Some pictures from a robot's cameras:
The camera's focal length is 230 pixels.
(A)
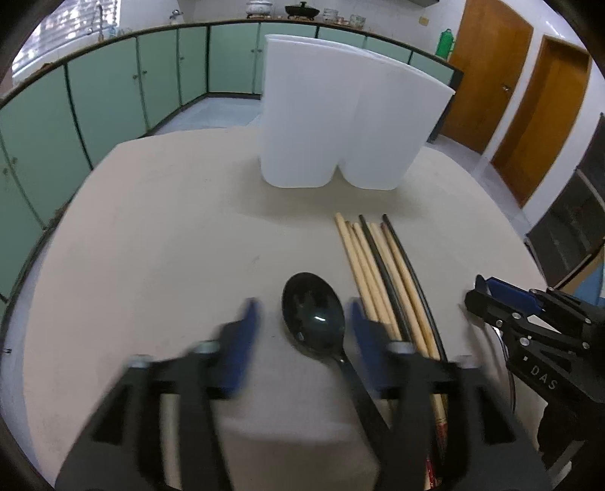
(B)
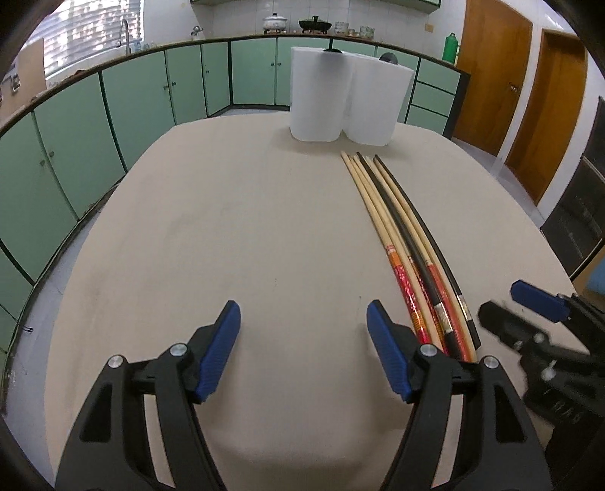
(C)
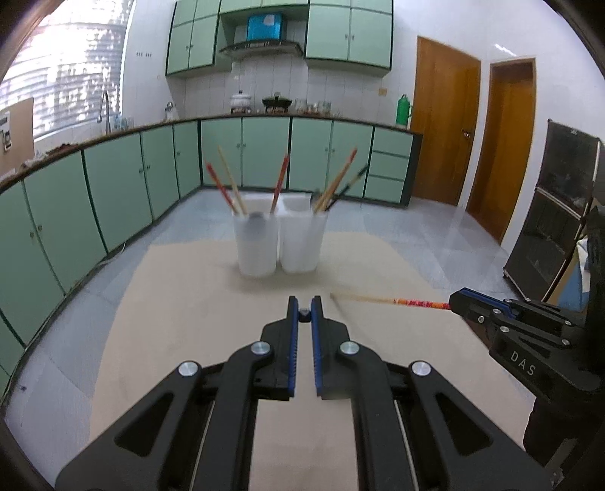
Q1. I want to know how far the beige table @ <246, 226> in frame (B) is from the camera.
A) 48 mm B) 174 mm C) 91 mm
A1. B

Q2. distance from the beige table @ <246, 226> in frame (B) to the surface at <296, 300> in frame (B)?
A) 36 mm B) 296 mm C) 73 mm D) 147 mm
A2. C

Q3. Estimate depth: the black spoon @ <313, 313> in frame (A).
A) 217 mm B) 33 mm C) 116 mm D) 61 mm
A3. C

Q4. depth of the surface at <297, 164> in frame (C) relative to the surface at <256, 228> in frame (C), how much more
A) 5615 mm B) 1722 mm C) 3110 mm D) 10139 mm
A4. B

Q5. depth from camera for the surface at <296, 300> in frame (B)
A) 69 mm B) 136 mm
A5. B

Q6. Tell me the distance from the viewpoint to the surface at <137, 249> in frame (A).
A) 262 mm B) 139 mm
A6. B

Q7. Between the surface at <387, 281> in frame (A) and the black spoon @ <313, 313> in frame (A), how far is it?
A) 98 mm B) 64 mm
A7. B

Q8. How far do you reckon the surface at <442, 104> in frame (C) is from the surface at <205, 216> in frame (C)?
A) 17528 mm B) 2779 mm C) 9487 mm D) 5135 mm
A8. B

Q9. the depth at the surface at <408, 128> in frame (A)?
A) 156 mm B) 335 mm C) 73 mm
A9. A

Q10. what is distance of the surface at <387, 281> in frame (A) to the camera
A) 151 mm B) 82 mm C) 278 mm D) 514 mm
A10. A

